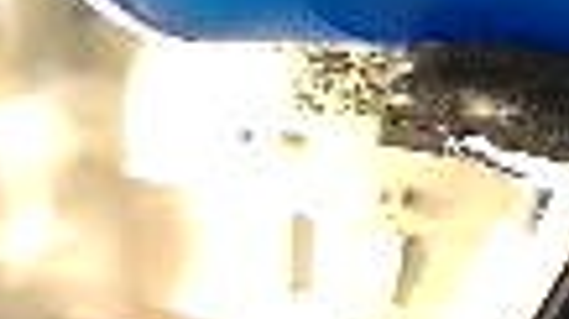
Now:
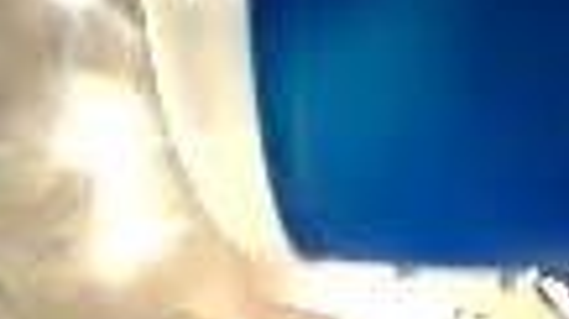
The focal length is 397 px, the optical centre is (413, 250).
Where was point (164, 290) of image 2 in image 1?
[43, 292]
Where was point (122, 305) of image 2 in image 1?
[1, 306]
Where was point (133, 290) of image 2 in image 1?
[13, 289]
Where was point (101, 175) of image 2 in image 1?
out of view
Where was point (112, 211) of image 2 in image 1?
out of view
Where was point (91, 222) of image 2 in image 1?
out of view
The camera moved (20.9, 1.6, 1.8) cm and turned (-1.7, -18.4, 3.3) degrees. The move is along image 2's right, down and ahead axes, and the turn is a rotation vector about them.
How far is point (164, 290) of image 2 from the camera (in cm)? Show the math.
In image 1: (43, 292)
Lens distortion: too large to triangulate
Estimated depth ≈ 306.3 cm
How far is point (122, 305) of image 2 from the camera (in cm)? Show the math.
In image 1: (1, 306)
Lens distortion: too large to triangulate
Estimated depth ≈ 269.4 cm
